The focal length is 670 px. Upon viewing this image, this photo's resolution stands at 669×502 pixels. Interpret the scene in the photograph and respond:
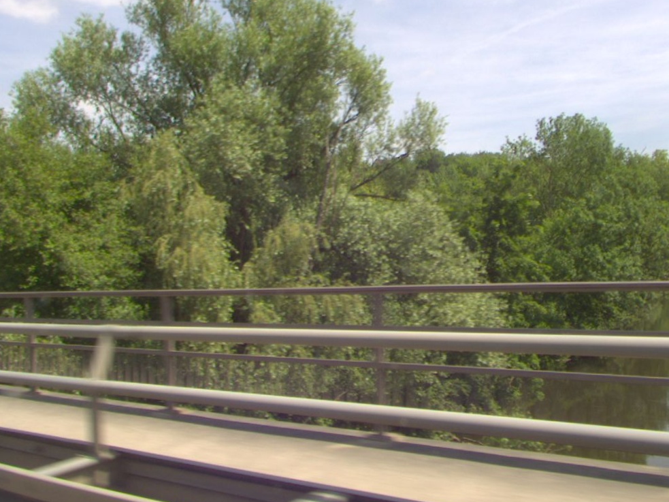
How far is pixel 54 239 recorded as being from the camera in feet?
55.7

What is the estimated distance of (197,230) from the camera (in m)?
15.2

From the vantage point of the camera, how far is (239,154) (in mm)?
17331

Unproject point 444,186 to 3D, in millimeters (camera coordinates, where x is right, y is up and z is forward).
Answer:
(6066, 3387, 36874)

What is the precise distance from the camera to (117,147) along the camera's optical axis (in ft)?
81.3

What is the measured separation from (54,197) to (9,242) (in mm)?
1614

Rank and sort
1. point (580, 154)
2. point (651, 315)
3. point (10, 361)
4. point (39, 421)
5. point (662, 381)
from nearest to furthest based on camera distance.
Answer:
point (662, 381) < point (39, 421) < point (10, 361) < point (580, 154) < point (651, 315)

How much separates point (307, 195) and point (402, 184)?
3857mm

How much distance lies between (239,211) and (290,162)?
2638 millimetres

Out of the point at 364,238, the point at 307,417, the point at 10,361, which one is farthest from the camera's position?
the point at 307,417

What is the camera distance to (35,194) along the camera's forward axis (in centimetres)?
1739

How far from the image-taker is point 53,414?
689 centimetres

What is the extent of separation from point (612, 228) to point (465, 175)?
12.4m

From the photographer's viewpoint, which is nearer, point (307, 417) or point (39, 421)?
point (39, 421)

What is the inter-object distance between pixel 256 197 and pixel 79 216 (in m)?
5.47

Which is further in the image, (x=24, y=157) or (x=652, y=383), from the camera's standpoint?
(x=24, y=157)

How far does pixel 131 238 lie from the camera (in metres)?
20.2

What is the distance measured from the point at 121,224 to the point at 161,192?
4175mm

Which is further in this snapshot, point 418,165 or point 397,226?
point 418,165

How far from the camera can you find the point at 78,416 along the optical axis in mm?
6758

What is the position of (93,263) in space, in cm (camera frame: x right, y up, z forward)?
(-611, -32, 1710)

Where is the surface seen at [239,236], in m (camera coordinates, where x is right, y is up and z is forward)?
(-2.97, 0.43, 21.20)

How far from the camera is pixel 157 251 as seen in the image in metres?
18.7
